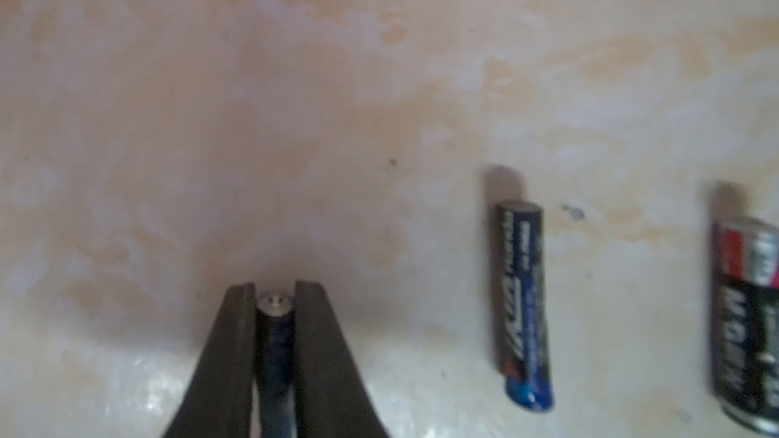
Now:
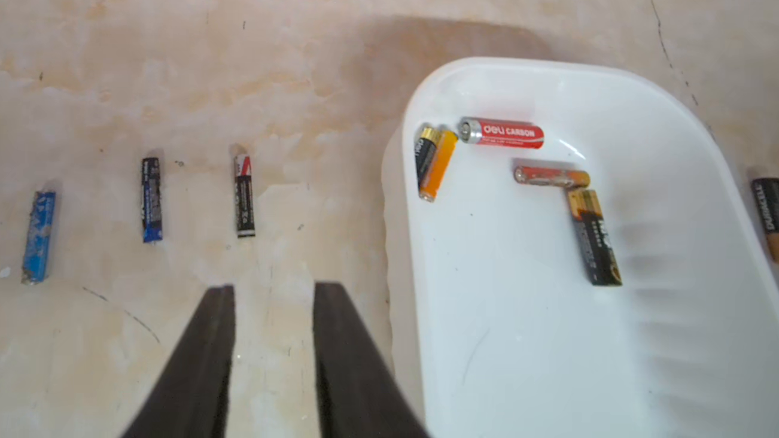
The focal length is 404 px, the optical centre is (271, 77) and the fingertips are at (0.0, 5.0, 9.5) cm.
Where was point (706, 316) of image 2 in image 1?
out of view
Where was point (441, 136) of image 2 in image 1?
out of view
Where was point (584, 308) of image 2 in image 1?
out of view
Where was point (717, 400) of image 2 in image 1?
out of view
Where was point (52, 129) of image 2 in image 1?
[283, 101]
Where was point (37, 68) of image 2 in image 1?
out of view
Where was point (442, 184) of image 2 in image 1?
out of view
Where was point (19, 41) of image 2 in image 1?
out of view
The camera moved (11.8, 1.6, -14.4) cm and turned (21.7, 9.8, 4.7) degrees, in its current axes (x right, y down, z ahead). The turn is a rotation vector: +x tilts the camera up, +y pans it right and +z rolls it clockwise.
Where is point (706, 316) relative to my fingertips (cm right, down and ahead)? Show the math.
Same point in image 1: out of view, so can't triangulate
Depth ≈ 19.7 cm
Right of the camera ≈ 21.3 cm
Down from the camera ≈ 11.0 cm
Offset = (right, down, depth) − fingertips = (21.3, 11.0, 19.7) − (0.0, 5.0, 9.5) = (21.3, 6.0, 10.2) cm
Is that point where the fingertips would close? no
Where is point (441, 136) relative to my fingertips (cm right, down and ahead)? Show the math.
Same point in image 1: out of view, so can't triangulate
Depth ≈ 25.2 cm
Right of the camera ≈ 10.6 cm
Down from the camera ≈ 3.5 cm
Offset = (right, down, depth) − fingertips = (10.6, 3.5, 25.2) − (0.0, 5.0, 9.5) = (10.6, -1.5, 15.7) cm
Is that point where the fingertips would close? no
